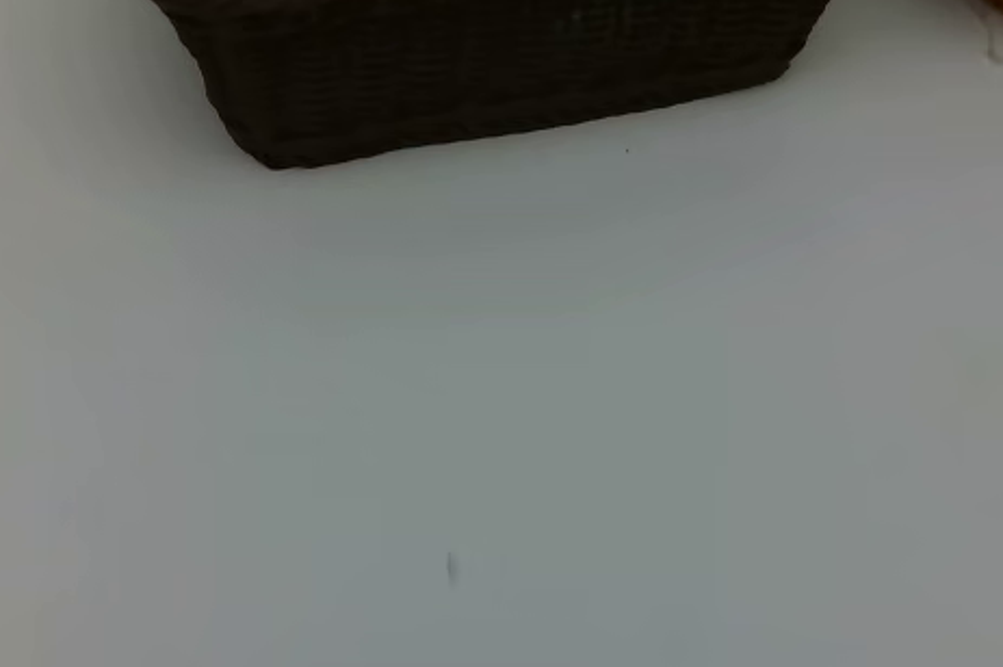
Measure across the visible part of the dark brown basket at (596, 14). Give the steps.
True span ~ 24.7 cm
Edge pixels: (180, 38), (804, 38)
Span in the image = 804 - 180 = 624 px
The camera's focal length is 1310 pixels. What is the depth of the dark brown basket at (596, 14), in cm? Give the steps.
Distance = focal length * true span / span in the image = 1310 * 24.7 / 624 = 51.9 cm
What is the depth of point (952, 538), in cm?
42.9
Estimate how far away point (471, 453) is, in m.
0.45
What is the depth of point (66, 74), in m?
0.56
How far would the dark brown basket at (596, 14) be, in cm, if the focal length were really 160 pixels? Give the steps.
Distance = focal length * true span / span in the image = 160 * 24.7 / 624 = 6.3 cm
